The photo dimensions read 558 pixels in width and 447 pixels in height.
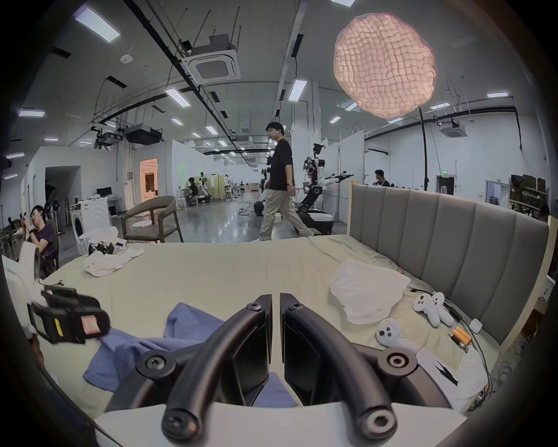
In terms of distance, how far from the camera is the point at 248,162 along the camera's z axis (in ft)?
23.788

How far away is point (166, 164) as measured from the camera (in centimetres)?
565.1

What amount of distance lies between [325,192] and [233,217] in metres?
2.471

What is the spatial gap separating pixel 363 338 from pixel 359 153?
2.802 metres

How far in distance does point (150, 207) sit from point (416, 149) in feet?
28.263

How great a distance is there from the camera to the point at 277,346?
1.020 feet

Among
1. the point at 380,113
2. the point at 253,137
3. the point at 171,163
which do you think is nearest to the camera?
the point at 380,113

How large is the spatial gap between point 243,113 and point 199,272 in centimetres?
806.4

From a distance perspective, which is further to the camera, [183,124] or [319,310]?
[183,124]

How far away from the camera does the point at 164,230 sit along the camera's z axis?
1.360 metres

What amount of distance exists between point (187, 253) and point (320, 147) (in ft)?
8.382

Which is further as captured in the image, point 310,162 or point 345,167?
point 345,167

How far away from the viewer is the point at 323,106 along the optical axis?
18.431 ft

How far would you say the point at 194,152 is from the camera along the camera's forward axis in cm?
669.1

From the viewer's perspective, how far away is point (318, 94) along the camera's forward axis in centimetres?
501.6

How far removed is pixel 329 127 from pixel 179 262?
26.496 ft

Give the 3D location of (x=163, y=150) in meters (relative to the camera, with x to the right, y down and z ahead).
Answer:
(-4.989, -3.173, 5.493)

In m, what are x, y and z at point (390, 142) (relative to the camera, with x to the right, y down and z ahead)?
(5.534, -4.054, 6.326)

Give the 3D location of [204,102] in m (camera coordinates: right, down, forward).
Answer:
(-2.388, -3.872, 3.960)

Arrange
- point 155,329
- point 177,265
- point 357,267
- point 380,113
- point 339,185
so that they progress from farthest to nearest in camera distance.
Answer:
point 339,185
point 380,113
point 177,265
point 357,267
point 155,329

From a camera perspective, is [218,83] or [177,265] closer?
[177,265]

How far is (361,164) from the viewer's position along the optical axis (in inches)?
94.27

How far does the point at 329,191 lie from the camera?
3888 mm
